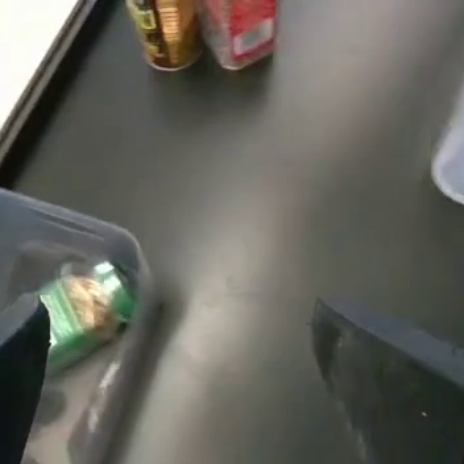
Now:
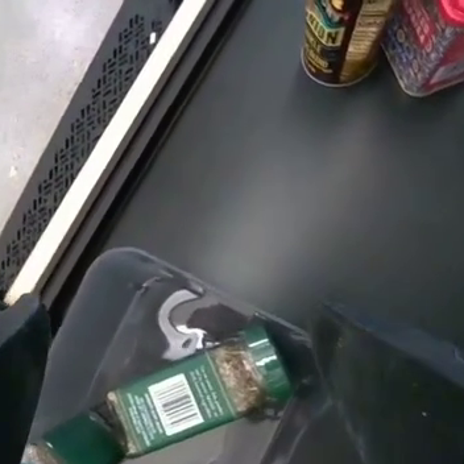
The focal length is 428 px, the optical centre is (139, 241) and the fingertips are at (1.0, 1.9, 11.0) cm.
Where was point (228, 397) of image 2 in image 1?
[76, 316]
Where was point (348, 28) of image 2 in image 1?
[154, 10]
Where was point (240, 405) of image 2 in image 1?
[85, 323]
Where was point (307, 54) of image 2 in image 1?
[144, 46]
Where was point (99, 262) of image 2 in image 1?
out of view
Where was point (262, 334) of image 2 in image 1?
[104, 257]
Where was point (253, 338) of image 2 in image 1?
[97, 261]
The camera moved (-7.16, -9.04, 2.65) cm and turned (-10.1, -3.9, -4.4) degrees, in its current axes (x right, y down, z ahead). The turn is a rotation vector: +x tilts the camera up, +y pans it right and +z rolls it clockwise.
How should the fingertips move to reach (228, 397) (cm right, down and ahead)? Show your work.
Same point in image 1: (76, 316)
Lens distortion: small
With the camera's turn undone = (76, 316) rotated by (10.1, 3.9, 4.4) degrees = (104, 236)
Parallax in y = 236 - 397 = -161 px
Pixels from centre = 236 - 241 = -5 px
Depth = (focal length × move down - pixels from centre × move ahead) / parallax = (428 × (-9.04) - (-5) × 2.65) / (-161) = (-3869.12 - (-13.25)) / (-161) = -3855.87 / (-161) = 23.9 cm
Right of the camera = (x - centre x) × depth / focal length = (228 - 139) × 23.9 / 428 = 5.0 cm
Down from the camera = (y - centre y) × depth / focal length = (397 - 241) × 23.9 / 428 = 8.7 cm
Offset = (right, down, depth) - fingertips = (5.0, 8.7, 23.9) - (1.0, 1.9, 11.0) = (4.0, 6.8, 12.9) cm
Between the fingers? no
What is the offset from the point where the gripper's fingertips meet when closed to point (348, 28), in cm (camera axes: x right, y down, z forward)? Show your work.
Same point in image 1: (154, 10)
Lens distortion: small
With the camera's turn undone = (154, 10) rotated by (10.1, 3.9, 4.4) degrees = (210, -98)
Parallax in x = 210 - 348 = -138 px
Pixels from centre = 210 - 139 = 71 px
Depth = (focal length × move right - pixels from centre × move ahead) / parallax = (428 × (-7.16) - 71 × 2.65) / (-138) = (-3064.48 - 188.15) / (-138) = -3252.63 / (-138) = 23.6 cm
Right of the camera ≈ 11.7 cm
Down from the camera ≈ -11.9 cm
Offset = (right, down, depth) - fingertips = (11.7, -11.9, 23.6) - (1.0, 1.9, 11.0) = (10.7, -13.8, 12.6) cm
Between the fingers? no
